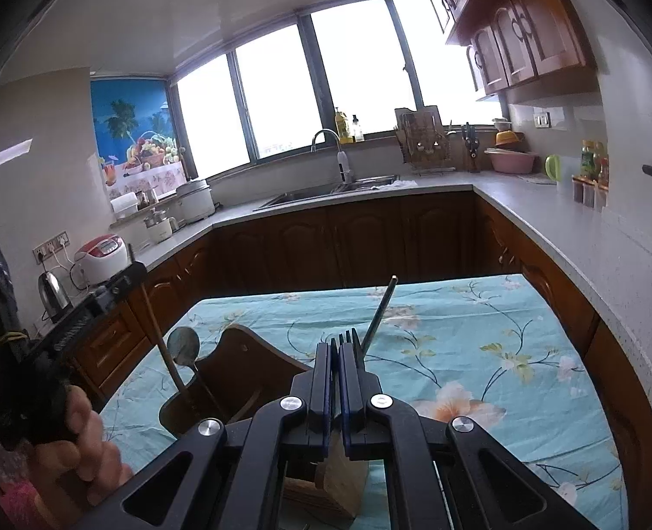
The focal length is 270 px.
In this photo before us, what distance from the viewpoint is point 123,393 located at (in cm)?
36.1

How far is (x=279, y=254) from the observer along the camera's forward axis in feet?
4.79

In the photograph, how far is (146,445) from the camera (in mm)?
254

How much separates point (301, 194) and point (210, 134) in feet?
3.79

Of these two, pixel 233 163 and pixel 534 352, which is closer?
pixel 534 352

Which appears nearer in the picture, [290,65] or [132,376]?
[132,376]

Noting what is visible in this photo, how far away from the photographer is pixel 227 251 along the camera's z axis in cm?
154.1

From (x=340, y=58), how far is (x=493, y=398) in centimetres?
211.4

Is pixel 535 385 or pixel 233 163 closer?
pixel 535 385

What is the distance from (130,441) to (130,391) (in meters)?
0.13

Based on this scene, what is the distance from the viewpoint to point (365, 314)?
0.45m

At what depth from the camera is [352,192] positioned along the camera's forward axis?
4.144 feet

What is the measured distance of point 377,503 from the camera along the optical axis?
170 mm

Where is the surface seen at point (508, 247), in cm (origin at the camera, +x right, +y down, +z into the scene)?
(58.8, -6.6, 71.3)

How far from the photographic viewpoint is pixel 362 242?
1309 millimetres

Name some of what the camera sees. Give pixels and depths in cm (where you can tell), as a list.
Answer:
- holder (239, 373): 18.4 cm
- fork (347, 337)

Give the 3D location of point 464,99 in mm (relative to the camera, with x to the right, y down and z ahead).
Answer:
(964, -1187, 1422)

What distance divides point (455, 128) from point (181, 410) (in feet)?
5.76
